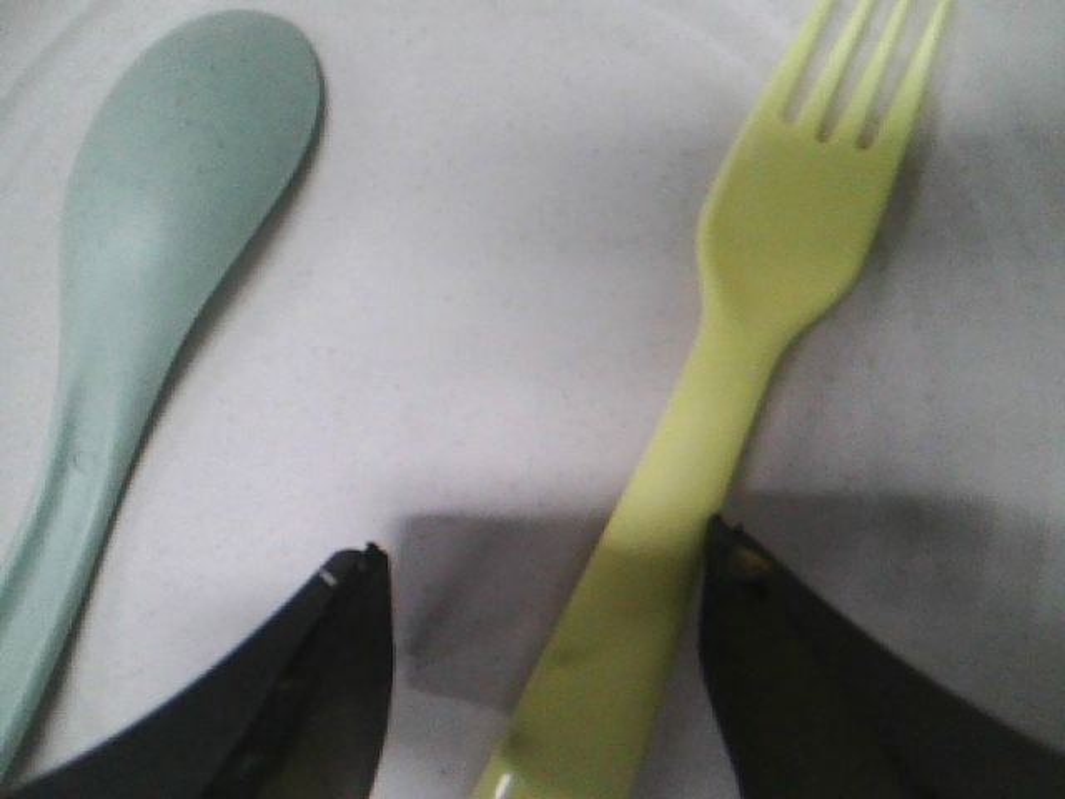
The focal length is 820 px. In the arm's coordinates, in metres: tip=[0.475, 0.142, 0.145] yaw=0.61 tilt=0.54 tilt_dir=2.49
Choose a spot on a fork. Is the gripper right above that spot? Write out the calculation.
Fork: at (747, 317)
Going straight down, the gripper lands at: (556, 599)
Error right in the picture ≈ 0.031 m
Error up in the picture ≈ 0.041 m
Picture right, in the arm's axes = (cos(yaw), sin(yaw)) = (cos(0.61), sin(0.61)) = (0.820, 0.573)
Picture up, in the arm's axes = (-sin(yaw), cos(yaw)) = (-0.573, 0.820)
Move = error right · picture right + error up · picture up = 0.031 · (0.820, 0.573) + 0.041 · (-0.573, 0.820) = (0.002, 0.051) m
Target = tip + move = (0.475, 0.142) + (0.002, 0.051) = (0.477, 0.193) m
Length of the move = √(0.002² + 0.051²) = 0.051 m
Lined up (within 0.02 m)? 0.051 ≥ 0.02, so no
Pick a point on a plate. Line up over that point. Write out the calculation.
Plate: at (485, 252)
Going straight down, the gripper lands at: (556, 599)
Error right in the picture ≈ -0.011 m
Error up in the picture ≈ 0.055 m
Picture right, in the arm's axes = (cos(yaw), sin(yaw)) = (cos(0.61), sin(0.61)) = (0.820, 0.573)
Picture up, in the arm's axes = (-sin(yaw), cos(yaw)) = (-0.573, 0.820)
Move = error right · picture right + error up · picture up = -0.011 · (0.820, 0.573) + 0.055 · (-0.573, 0.820) = (-0.041, 0.039) m
Target = tip + move = (0.475, 0.142) + (-0.041, 0.039) = (0.434, 0.181) m
Length of the move = √((-0.041)² + 0.039²) = 0.057 m
Lined up before the move (within 0.02 m)? 0.057 ≥ 0.02, so no
